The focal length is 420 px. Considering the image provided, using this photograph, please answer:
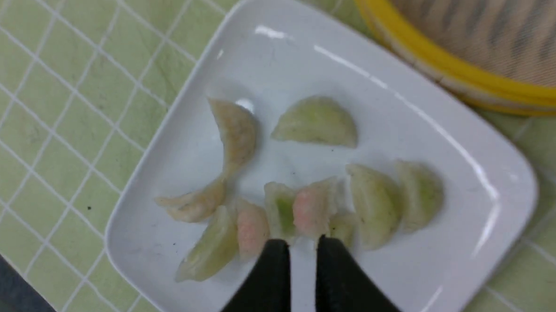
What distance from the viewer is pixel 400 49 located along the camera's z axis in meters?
0.25

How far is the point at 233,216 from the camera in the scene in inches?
12.10

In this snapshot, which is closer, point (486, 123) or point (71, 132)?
point (486, 123)

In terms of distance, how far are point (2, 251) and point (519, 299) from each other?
415 millimetres

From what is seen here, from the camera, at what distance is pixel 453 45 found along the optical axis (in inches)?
9.73

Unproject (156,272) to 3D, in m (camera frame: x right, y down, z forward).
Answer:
(-0.094, 0.091, 0.332)

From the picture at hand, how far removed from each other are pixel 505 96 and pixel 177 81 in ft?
0.74

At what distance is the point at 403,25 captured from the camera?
0.700ft

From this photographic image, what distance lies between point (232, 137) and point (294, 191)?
58 millimetres

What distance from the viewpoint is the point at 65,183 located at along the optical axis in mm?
361

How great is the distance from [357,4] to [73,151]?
9.94 inches

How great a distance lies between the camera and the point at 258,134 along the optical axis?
0.31m

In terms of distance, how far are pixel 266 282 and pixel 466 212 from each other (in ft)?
0.73

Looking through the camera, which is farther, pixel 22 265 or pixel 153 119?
pixel 22 265

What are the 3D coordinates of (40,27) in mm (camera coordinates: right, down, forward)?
(-194, -105, 355)

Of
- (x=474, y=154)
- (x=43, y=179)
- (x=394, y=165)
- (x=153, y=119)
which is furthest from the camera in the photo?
(x=43, y=179)

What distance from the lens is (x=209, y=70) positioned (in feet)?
0.99

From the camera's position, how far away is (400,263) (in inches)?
11.41

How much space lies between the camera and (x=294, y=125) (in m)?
0.29

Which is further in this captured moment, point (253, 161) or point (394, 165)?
point (253, 161)

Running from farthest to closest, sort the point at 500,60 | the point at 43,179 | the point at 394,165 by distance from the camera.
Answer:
the point at 43,179 > the point at 394,165 > the point at 500,60

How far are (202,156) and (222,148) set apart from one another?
0.68 inches

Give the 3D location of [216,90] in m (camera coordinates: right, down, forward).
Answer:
(-0.044, -0.047, 0.310)
